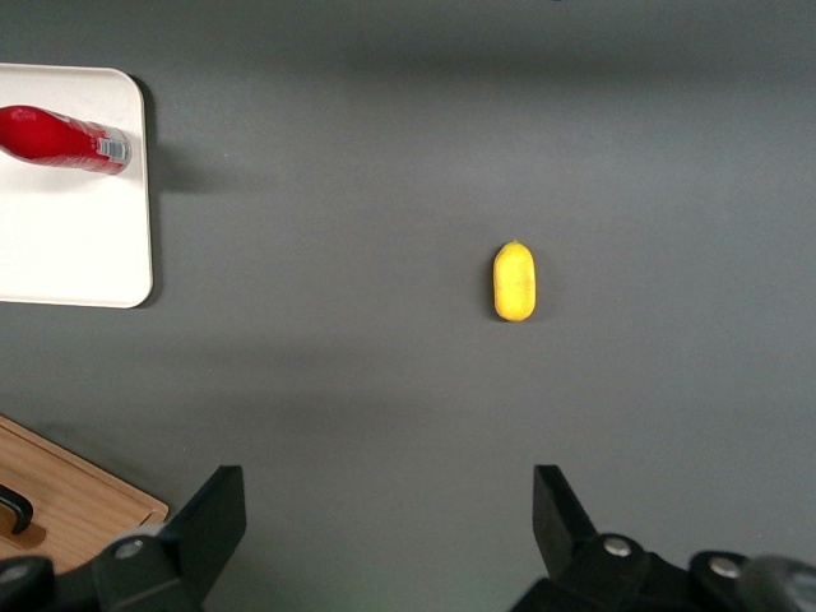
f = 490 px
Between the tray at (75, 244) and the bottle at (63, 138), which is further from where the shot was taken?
the tray
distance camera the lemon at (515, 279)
524 mm
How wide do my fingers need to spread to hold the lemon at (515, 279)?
48 mm
